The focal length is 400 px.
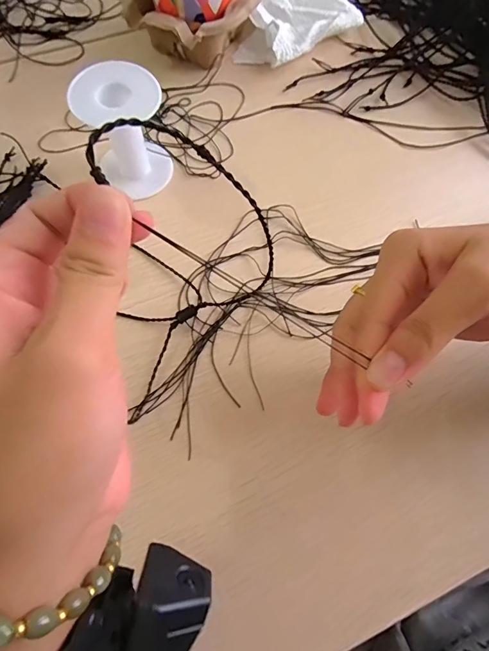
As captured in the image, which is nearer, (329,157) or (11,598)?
(11,598)

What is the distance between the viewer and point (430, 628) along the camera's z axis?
0.996 ft

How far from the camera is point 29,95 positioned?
343 millimetres

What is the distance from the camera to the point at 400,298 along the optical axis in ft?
0.589

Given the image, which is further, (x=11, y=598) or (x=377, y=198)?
(x=377, y=198)

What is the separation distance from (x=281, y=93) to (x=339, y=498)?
33.0 cm

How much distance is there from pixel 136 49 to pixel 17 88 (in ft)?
0.367

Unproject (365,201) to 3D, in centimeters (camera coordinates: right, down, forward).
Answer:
(9.4, -9.7, 31.3)

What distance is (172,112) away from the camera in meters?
0.341

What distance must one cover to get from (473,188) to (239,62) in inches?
9.25

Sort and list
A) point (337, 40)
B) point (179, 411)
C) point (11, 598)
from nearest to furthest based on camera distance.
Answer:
point (11, 598) < point (179, 411) < point (337, 40)

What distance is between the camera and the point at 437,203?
32.1 centimetres

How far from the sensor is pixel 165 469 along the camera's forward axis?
0.771 ft

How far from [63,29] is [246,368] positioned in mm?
369

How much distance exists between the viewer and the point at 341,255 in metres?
0.294

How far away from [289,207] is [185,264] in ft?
0.301

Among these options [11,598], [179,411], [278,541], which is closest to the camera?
[11,598]

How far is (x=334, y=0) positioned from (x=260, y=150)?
184 millimetres

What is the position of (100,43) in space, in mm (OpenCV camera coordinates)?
(-133, -262, 371)

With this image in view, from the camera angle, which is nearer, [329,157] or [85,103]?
[85,103]

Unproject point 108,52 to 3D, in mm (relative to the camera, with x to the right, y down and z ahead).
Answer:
(-124, -251, 367)

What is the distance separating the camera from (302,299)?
0.280 meters

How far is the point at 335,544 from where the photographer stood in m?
0.224
